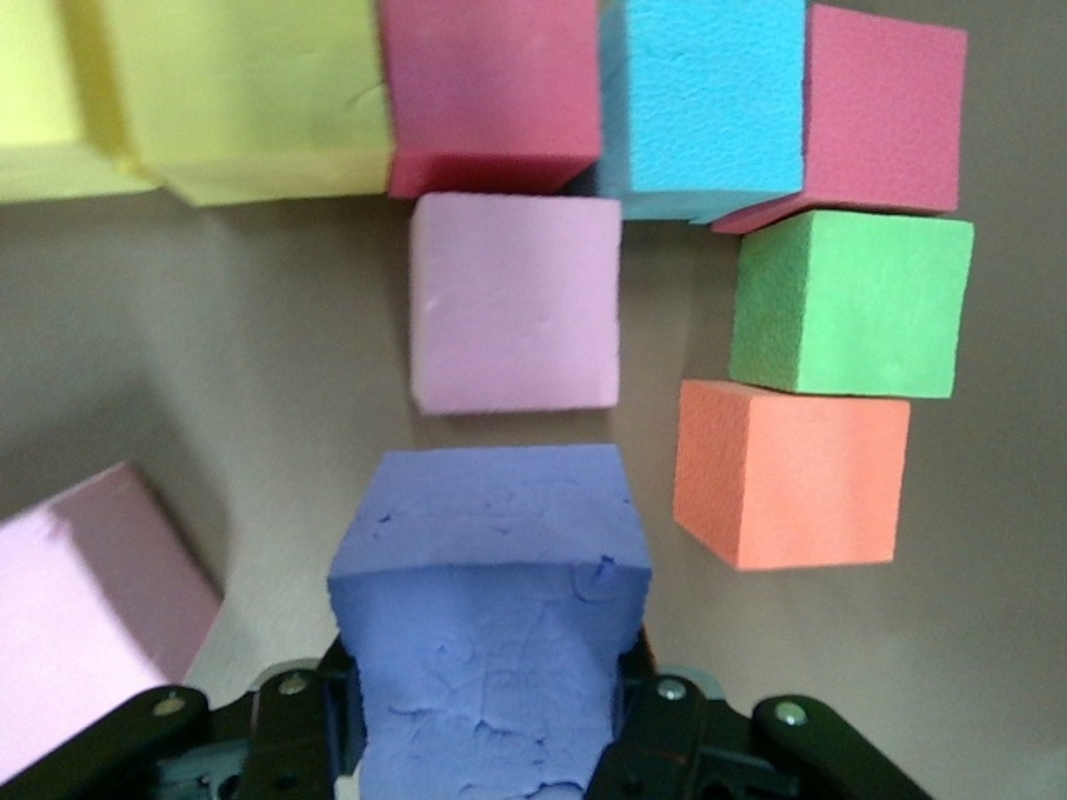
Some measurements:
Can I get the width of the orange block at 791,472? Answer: 8.2 cm
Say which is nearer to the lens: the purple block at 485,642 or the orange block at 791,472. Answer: the purple block
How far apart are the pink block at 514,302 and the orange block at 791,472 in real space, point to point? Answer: 11.0 cm
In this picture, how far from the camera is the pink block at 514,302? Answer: 18.7 cm
